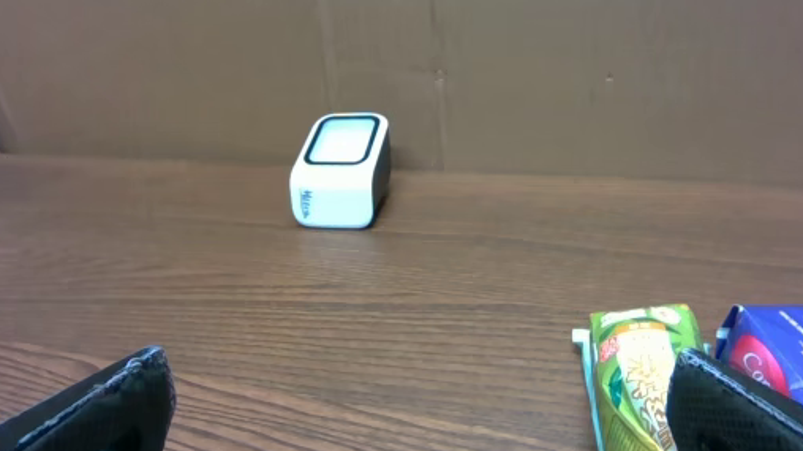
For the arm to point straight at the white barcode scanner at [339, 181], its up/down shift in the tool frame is 5.5 in down.
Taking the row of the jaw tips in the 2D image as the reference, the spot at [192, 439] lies below it.
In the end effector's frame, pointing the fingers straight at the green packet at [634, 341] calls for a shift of 4.3 in right and 4.1 in down.
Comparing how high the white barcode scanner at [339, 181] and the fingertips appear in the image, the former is higher.
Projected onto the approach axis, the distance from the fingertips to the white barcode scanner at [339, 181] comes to 16.0 in.
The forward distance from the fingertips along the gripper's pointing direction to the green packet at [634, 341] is 5.1 in.
